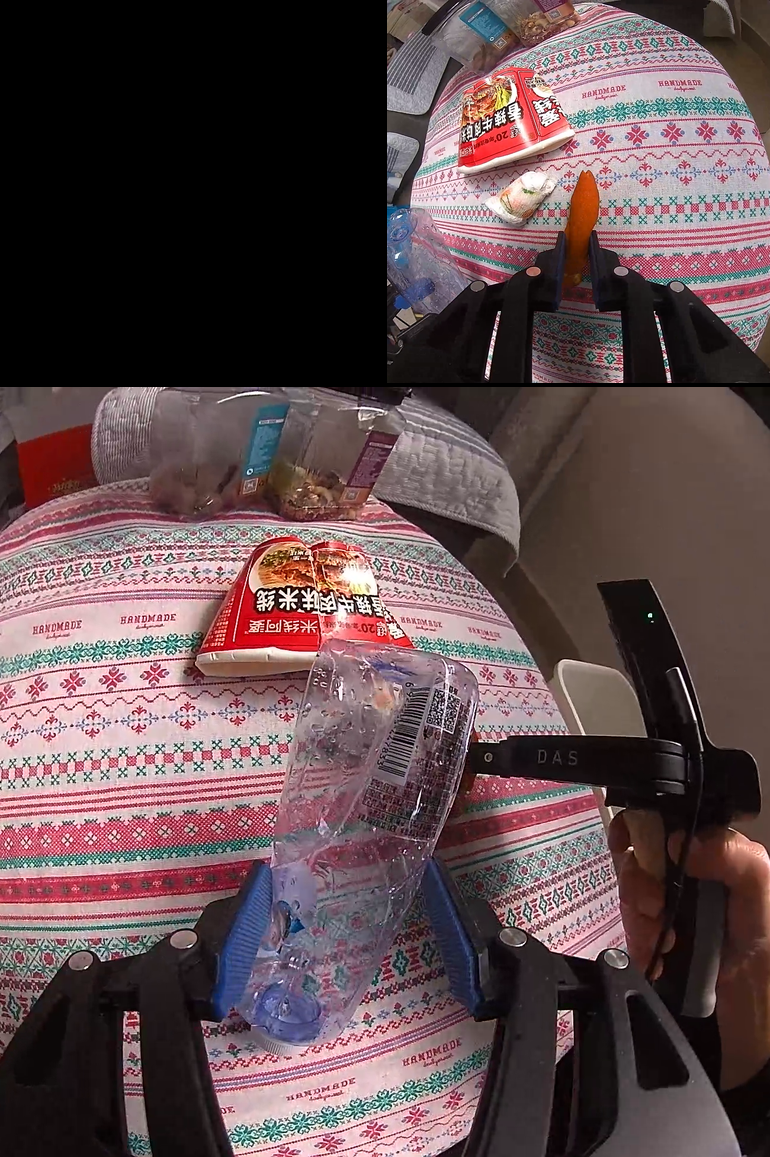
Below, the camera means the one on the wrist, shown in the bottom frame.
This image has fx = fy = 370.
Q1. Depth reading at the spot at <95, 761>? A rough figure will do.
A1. 16 centimeters

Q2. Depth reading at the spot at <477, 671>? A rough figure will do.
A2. 30 centimeters

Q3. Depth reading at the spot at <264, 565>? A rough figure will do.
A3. 19 centimeters

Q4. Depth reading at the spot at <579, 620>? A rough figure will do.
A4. 74 centimeters

